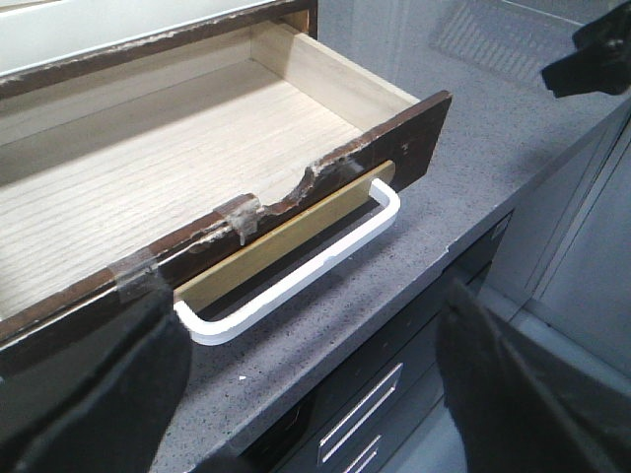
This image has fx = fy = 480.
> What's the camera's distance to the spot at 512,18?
about 91.6 cm
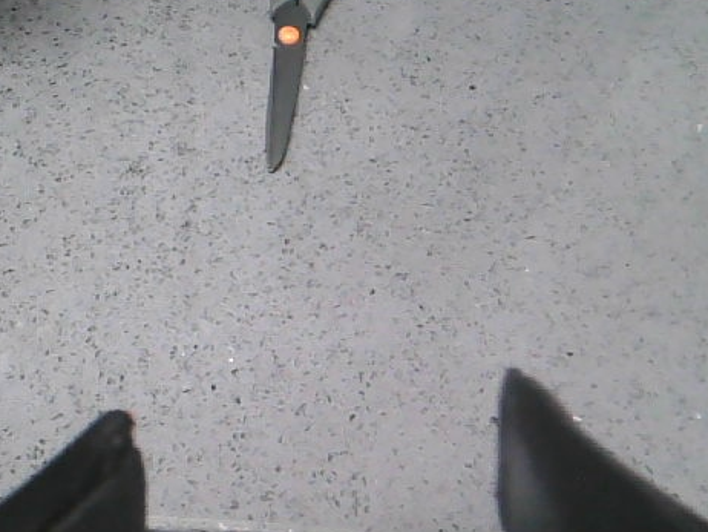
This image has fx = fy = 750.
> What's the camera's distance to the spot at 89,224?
about 29.9 cm
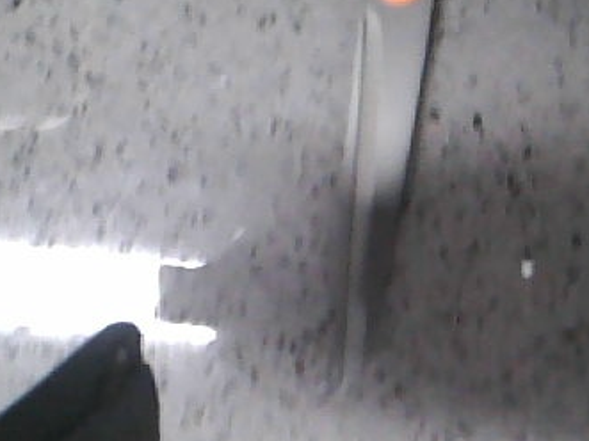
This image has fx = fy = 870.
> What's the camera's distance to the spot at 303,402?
about 18.6 cm
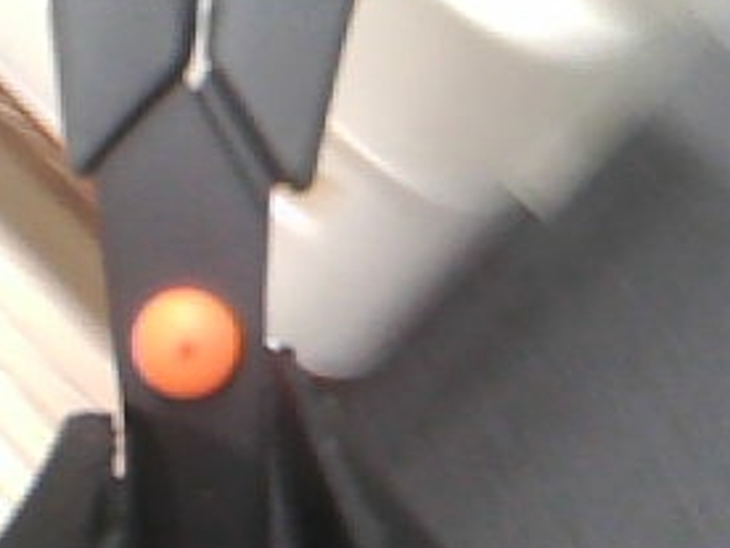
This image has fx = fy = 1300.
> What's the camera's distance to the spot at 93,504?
about 9.3 cm
